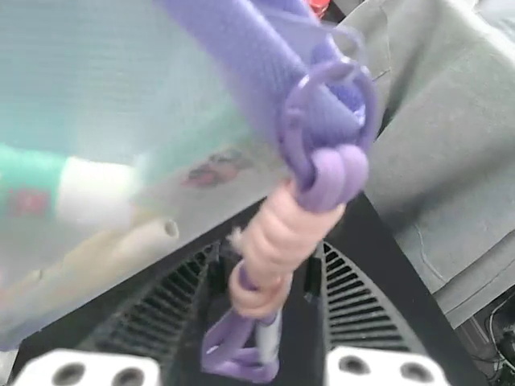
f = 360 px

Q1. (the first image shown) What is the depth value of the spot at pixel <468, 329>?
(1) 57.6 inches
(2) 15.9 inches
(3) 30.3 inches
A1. (1)

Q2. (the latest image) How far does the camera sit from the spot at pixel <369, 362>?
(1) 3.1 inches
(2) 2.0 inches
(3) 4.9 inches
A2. (1)

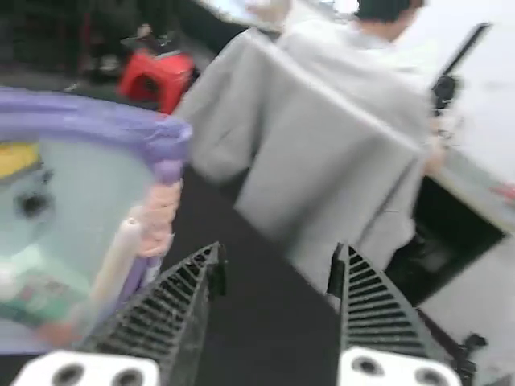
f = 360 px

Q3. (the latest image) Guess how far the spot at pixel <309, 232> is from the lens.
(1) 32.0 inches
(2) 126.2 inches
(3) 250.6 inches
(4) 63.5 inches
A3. (1)

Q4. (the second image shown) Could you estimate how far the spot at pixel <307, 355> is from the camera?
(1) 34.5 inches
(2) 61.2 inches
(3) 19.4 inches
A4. (3)

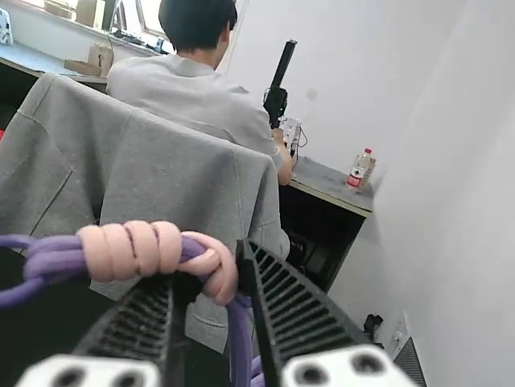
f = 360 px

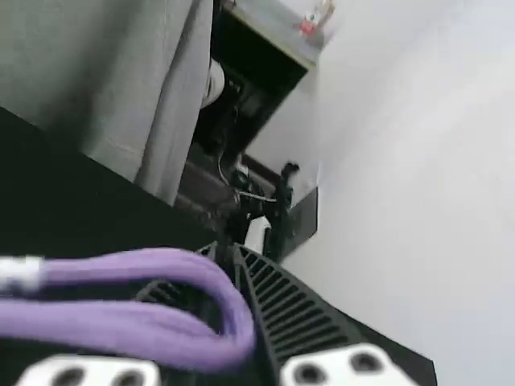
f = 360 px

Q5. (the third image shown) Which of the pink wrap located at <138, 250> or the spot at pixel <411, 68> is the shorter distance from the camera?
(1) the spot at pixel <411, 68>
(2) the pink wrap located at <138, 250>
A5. (2)

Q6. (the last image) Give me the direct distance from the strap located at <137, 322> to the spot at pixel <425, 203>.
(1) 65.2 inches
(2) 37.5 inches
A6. (2)

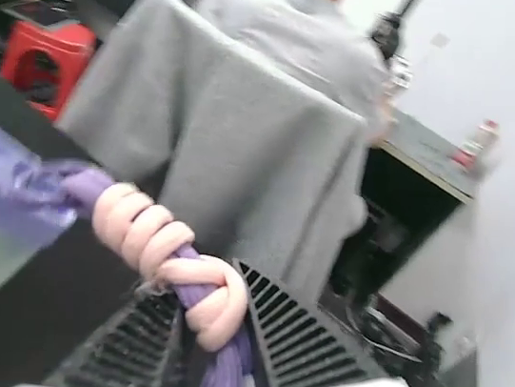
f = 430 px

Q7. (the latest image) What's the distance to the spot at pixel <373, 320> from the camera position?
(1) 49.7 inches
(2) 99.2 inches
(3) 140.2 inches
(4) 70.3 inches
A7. (4)

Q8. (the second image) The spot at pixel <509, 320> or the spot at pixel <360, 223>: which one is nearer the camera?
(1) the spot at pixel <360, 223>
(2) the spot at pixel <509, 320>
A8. (1)

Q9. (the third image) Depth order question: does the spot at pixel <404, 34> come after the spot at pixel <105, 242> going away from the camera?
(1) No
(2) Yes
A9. (2)

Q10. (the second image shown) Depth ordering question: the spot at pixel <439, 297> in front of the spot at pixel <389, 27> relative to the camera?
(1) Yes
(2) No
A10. (2)

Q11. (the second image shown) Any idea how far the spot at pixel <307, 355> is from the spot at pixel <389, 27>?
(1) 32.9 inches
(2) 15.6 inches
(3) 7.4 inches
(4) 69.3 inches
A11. (1)

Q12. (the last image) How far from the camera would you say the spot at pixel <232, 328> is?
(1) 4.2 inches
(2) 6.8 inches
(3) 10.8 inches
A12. (1)

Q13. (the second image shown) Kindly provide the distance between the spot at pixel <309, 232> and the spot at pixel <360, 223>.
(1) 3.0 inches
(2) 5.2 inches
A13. (2)

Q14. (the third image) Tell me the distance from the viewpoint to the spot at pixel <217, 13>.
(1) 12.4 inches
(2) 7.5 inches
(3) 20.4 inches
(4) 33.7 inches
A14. (4)

